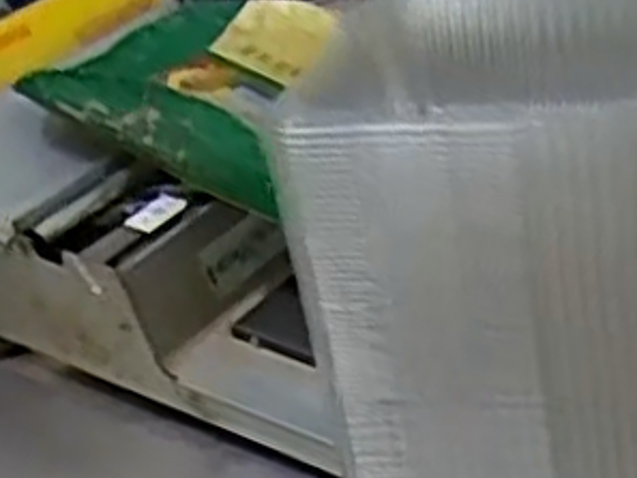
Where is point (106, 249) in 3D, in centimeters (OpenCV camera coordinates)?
(-14.0, 0.8, 89.2)

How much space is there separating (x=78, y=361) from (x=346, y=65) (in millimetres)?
407

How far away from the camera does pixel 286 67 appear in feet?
3.558

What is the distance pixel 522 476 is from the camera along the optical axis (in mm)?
557

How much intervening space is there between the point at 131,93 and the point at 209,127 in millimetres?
74

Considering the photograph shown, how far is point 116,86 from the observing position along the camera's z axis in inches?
37.56

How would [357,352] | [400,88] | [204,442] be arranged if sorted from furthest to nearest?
[204,442] > [400,88] > [357,352]

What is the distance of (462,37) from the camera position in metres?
0.622

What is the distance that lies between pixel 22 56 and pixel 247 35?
0.791 feet

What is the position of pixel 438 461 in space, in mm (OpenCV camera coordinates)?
(52, 97, 565)

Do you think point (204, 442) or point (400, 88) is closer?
point (400, 88)

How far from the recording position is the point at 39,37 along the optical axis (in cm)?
122.4

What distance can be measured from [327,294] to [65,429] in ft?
1.494

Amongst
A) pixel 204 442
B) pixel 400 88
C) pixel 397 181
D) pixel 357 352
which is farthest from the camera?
pixel 204 442

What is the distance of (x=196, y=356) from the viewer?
89.7 centimetres

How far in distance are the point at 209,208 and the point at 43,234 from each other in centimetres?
12.0

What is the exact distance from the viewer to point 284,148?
511 mm

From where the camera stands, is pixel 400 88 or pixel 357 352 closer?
pixel 357 352

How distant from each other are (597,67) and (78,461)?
47.3 cm

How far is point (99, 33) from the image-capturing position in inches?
47.97

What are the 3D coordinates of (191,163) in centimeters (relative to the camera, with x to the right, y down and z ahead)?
(-8.6, -5.1, 91.8)

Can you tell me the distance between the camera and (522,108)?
1.945 ft

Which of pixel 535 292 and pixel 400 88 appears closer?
pixel 535 292
